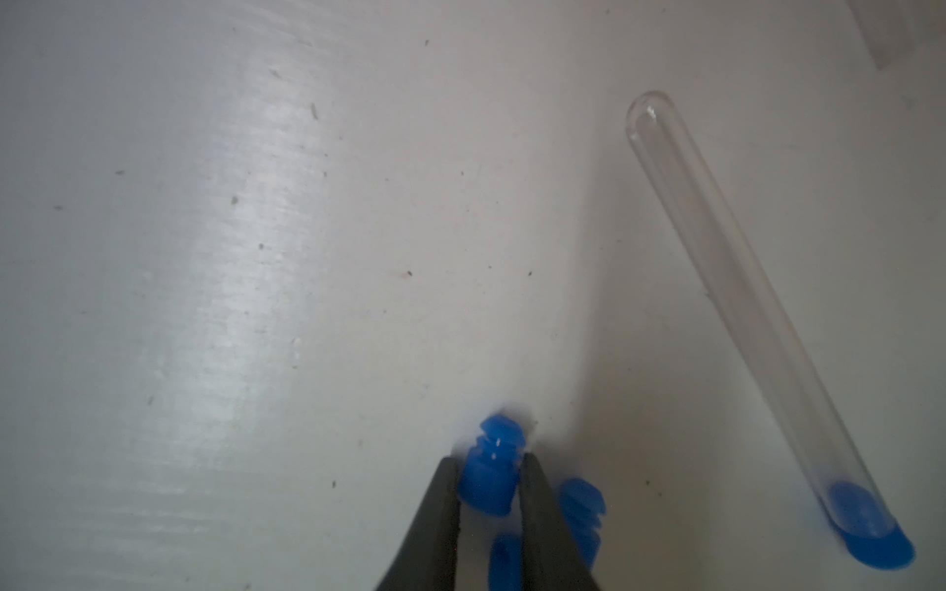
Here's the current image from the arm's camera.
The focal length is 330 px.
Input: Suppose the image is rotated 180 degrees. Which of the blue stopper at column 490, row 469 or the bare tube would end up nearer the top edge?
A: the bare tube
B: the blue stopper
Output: B
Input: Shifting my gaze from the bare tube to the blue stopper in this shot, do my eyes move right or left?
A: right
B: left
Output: B
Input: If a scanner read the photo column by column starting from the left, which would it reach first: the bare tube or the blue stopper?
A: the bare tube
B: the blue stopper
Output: B
